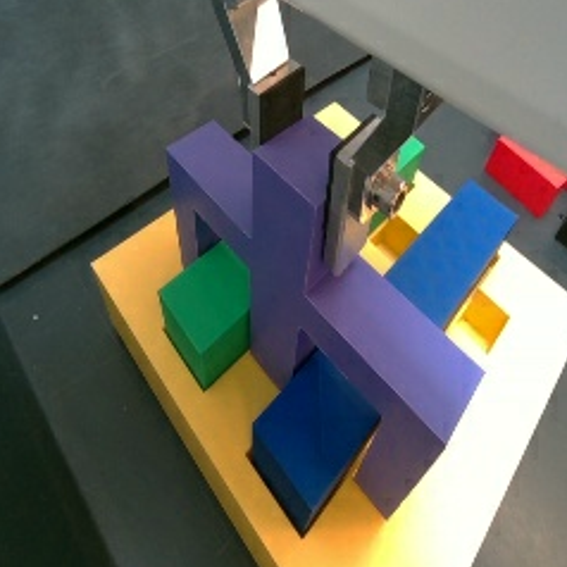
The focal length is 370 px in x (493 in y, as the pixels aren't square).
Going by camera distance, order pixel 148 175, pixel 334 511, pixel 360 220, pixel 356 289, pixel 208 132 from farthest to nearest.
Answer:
1. pixel 148 175
2. pixel 208 132
3. pixel 334 511
4. pixel 356 289
5. pixel 360 220

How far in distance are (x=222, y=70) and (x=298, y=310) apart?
27.8 centimetres

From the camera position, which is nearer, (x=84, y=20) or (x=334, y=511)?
(x=334, y=511)

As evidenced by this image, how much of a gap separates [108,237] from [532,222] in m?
0.399

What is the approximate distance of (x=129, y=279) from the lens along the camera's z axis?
229 mm

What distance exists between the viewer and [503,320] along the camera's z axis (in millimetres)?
242

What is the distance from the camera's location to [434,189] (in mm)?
293

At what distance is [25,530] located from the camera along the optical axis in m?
0.151

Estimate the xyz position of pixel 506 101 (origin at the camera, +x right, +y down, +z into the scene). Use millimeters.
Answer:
(36, -22, 60)

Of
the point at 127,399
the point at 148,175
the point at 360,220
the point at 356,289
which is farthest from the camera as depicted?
the point at 148,175

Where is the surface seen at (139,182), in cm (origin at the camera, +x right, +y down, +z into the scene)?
(-12.6, -6.6, 32.5)

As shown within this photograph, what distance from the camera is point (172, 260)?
239 mm

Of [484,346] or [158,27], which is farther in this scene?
[158,27]

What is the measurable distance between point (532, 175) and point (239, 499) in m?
0.364

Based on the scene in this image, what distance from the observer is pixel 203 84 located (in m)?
0.356

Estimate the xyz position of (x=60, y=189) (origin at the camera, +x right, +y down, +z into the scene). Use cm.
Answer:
(-17.4, -5.5, 29.0)

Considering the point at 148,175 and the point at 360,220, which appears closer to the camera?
the point at 360,220

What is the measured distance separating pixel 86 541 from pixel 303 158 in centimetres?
18.0

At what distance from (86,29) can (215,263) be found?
0.210 metres

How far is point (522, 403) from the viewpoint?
0.208m

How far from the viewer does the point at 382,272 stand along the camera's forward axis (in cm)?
25.5

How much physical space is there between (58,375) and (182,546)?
0.407 feet

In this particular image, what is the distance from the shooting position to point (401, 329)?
141 mm
